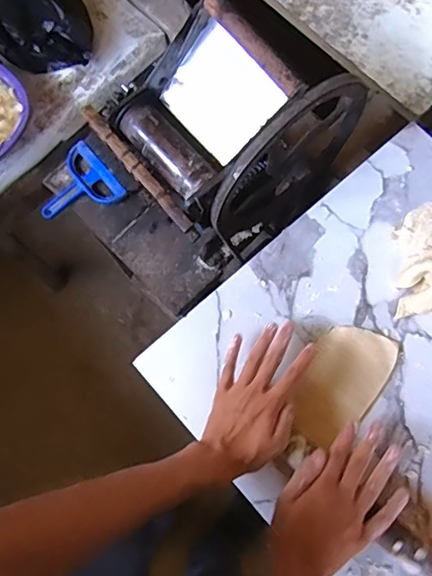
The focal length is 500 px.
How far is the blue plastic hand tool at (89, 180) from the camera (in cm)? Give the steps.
Edge pixels: (45, 219), (106, 165)
Real span across the line of sight: about 14.6 cm
Apparent span = sqrt((106 - 45)^2 + (219 - 165)^2) = 81 px
Depth = focal length * real span / apparent span = 500 * 14.6 / 81 = 90.1 cm
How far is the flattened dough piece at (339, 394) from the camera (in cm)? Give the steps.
Edge pixels: (365, 329), (316, 448)
Real span across the line of sight: about 15.4 cm
Apparent span = sqrt((365 - 316)^2 + (448 - 329)^2) = 129 px
Depth = focal length * real span / apparent span = 500 * 15.4 / 129 = 59.7 cm
